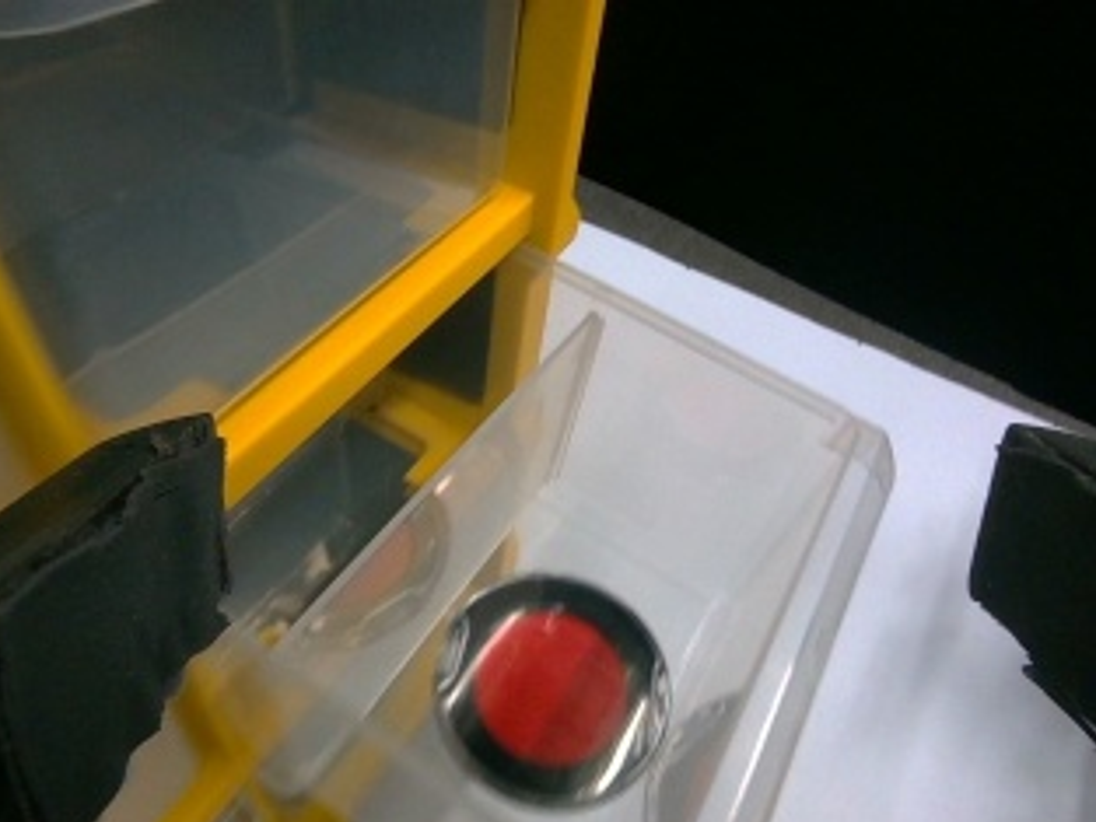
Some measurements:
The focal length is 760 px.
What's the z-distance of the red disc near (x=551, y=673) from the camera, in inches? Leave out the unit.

7.8

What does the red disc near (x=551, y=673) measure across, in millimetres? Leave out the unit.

39

